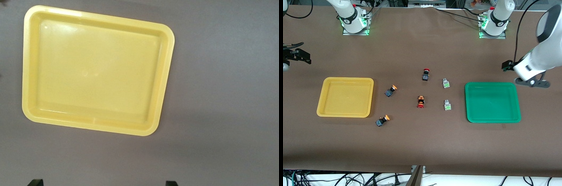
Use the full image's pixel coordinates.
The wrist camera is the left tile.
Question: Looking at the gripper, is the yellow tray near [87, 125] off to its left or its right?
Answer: left

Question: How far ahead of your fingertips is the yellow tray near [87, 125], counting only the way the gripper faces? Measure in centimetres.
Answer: ~34.8 cm

